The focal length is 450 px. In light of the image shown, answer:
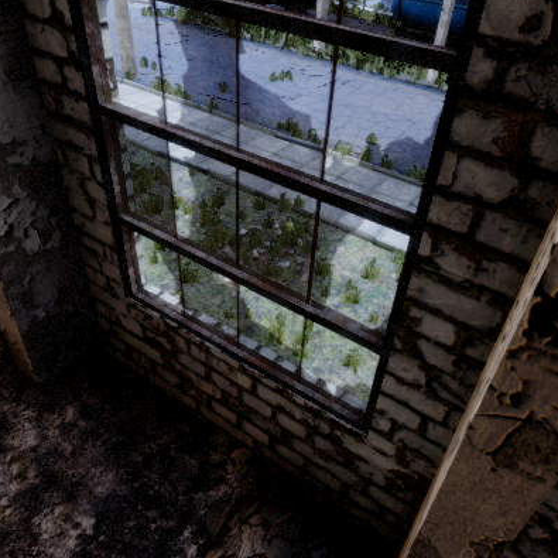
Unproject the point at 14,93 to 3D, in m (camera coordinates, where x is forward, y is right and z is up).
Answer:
(3.88, -2.14, 1.54)

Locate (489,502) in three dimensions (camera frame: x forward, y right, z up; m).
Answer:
(2.20, 1.03, -1.07)

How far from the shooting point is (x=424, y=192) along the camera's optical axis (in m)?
2.42

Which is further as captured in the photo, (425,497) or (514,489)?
(425,497)

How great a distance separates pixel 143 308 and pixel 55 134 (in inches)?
73.8

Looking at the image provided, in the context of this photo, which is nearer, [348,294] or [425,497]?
[425,497]

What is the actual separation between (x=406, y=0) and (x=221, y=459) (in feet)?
72.6

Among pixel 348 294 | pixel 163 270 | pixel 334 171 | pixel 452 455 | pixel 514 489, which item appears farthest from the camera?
pixel 334 171

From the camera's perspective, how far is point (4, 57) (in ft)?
12.1

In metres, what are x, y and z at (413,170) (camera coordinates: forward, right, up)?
(11.80, 3.71, 3.00)

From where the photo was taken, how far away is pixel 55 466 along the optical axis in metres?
5.15

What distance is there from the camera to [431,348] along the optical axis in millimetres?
2964

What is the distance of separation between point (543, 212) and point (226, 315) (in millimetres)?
5750

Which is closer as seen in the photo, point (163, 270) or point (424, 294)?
point (424, 294)

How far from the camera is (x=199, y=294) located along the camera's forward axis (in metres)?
7.81

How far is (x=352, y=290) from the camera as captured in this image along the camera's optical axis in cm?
794

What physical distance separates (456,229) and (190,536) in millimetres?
3939

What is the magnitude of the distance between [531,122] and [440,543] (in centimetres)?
233

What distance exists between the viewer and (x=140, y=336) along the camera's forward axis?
541cm

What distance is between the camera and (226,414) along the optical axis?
17.0 feet

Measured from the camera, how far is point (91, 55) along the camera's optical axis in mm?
3472

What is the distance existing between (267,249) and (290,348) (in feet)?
8.12

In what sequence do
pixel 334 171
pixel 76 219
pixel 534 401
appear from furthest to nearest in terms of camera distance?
pixel 334 171 > pixel 76 219 > pixel 534 401
